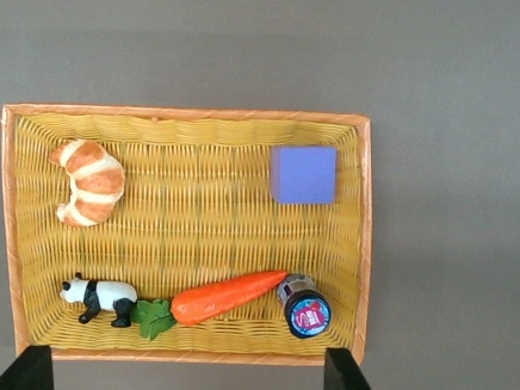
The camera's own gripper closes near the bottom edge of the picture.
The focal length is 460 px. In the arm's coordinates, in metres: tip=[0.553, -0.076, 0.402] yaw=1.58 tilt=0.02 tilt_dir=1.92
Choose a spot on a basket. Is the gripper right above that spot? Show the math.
Basket: at (196, 220)
Spot straight below the gripper: (201, 226)
Offset right in the image: about -0.007 m
Offset up in the image: about 0.008 m
Image right, in the arm's axes = (cos(yaw), sin(yaw)) = (cos(1.58), sin(1.58)) = (-0.009, 1.000)
Image up, in the arm's axes = (-sin(yaw), cos(yaw)) = (-1.000, -0.009)
Move = offset right * image right + offset up * image up = -0.007 * (-0.009, 1.000) + 0.008 * (-1.000, -0.009) = (-0.008, -0.007) m
Goal = tip + move = (0.553, -0.076) + (-0.008, -0.007) = (0.545, -0.083) m
Length of the move = sqrt((-0.008)^2 + (-0.007)^2) = 0.011 m
Lined up (within 0.02 m)? 0.011 < 0.02, so yes
